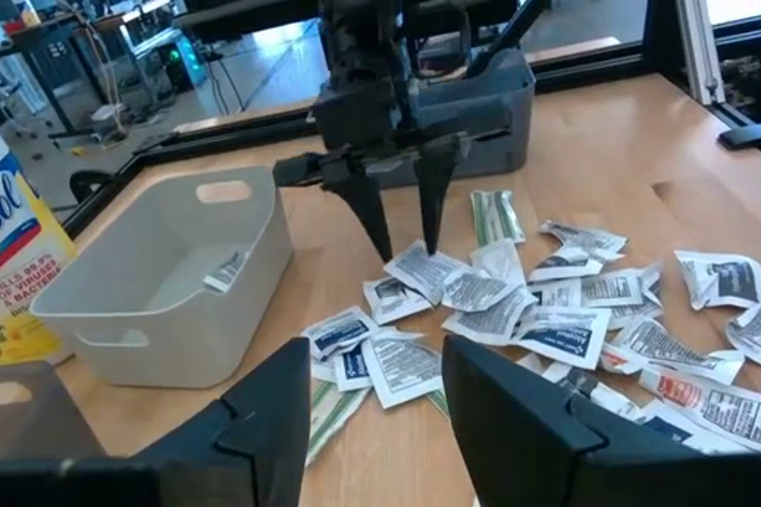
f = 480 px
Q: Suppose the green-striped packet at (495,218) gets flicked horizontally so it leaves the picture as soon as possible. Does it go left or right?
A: right
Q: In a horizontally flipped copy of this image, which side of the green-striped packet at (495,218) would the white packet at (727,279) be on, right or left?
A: left
